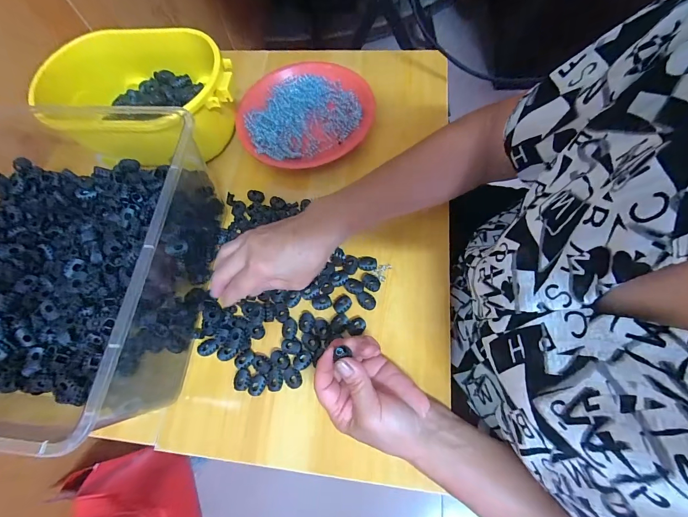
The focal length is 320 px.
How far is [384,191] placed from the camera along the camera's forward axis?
321 millimetres

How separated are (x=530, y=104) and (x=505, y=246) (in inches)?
4.89

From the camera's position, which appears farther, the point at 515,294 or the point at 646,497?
the point at 515,294

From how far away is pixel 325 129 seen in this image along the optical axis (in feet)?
1.54

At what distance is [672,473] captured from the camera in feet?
0.49

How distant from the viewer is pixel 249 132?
18.07 inches

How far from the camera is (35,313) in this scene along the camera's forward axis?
13.67 inches

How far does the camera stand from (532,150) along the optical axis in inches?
11.05

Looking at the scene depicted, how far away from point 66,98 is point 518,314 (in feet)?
2.10

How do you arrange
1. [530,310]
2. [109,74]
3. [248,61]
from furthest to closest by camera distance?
[248,61] > [109,74] > [530,310]

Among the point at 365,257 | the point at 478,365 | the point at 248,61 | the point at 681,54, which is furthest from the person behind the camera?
the point at 248,61

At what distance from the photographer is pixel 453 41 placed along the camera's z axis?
53.06 inches

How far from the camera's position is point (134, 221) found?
0.34m

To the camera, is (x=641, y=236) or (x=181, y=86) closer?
(x=641, y=236)

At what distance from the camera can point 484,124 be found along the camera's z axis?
0.31 metres

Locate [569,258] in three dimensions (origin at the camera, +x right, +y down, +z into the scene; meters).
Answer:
(0.145, 0.000, 0.208)

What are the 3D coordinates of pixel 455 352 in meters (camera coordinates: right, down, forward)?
(0.126, 0.106, 0.366)

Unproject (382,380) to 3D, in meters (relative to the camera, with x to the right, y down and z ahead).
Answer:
(0.038, 0.118, 0.313)

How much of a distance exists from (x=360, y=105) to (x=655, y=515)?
0.48 metres

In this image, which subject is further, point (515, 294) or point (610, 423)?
point (515, 294)

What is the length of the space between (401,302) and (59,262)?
382mm

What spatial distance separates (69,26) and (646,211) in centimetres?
74.8

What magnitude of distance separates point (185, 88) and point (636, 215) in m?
0.53
